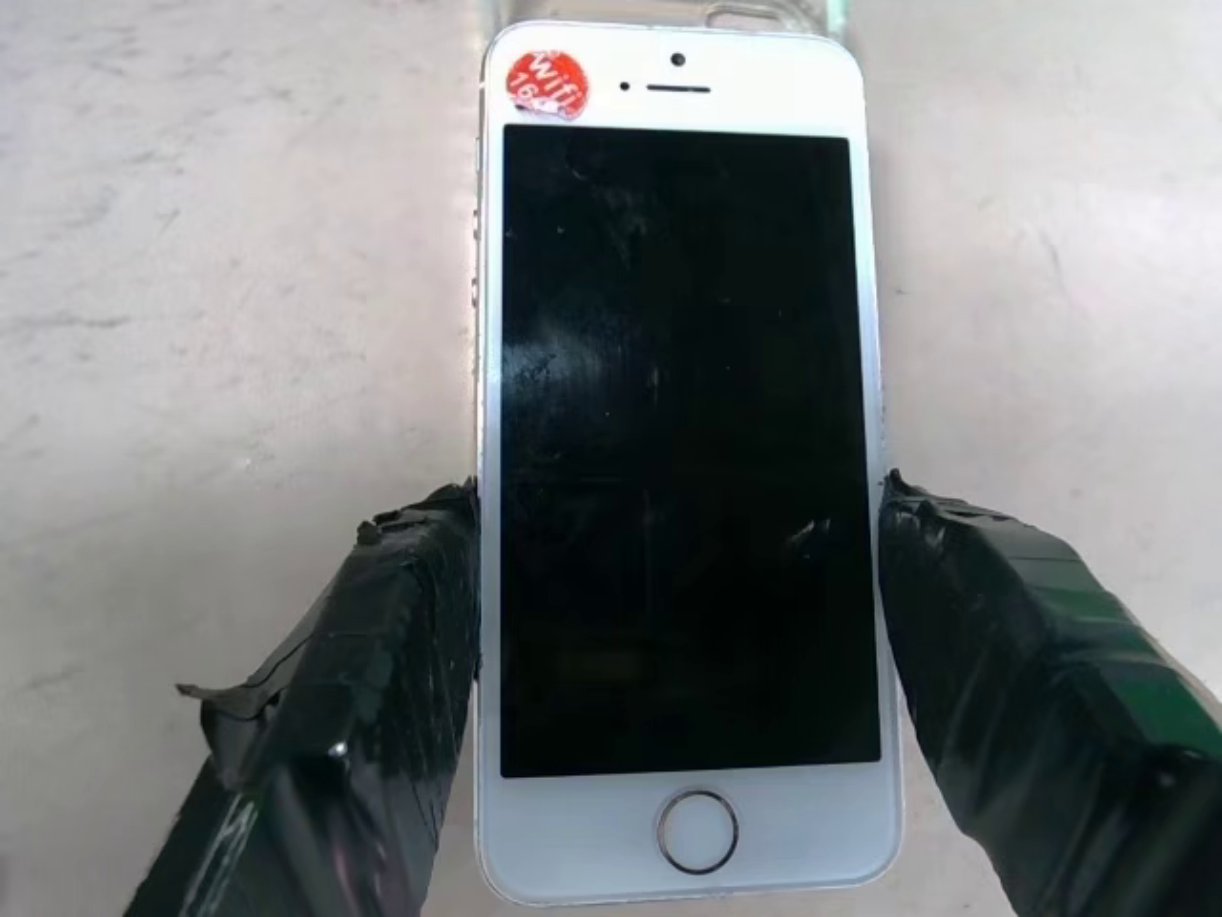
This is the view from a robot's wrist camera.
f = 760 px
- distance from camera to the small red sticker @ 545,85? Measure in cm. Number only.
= 10.5
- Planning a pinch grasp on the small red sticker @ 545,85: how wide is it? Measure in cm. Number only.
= 1.1
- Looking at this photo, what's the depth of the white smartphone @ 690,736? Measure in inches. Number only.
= 3.7
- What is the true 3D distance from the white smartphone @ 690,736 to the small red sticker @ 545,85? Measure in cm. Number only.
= 8.9
